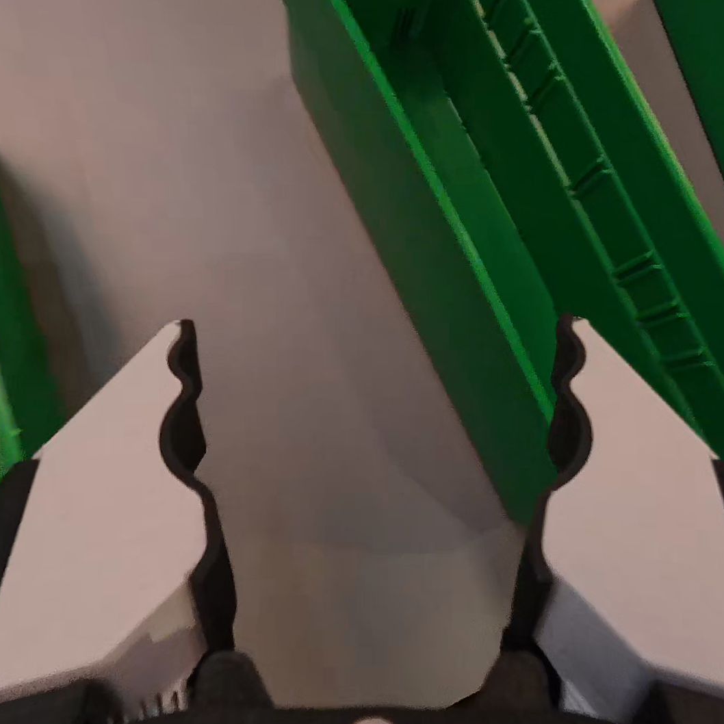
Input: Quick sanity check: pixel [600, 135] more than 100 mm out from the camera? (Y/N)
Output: Y
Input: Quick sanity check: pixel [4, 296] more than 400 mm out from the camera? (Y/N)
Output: N
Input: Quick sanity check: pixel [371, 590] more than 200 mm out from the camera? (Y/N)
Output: Y
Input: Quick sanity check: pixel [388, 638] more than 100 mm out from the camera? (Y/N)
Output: Y
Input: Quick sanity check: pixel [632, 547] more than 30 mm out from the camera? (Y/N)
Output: Y
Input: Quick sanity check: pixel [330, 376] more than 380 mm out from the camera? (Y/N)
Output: N
